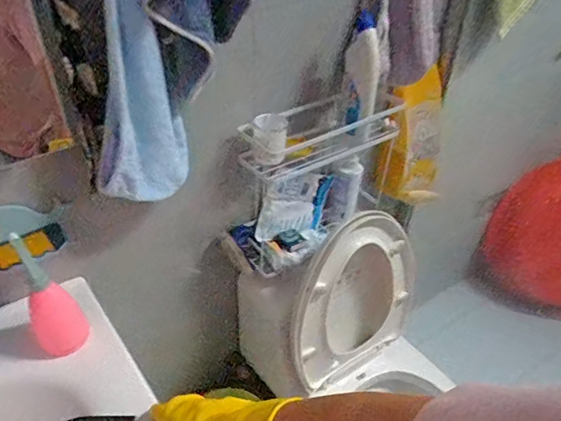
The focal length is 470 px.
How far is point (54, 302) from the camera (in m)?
0.694
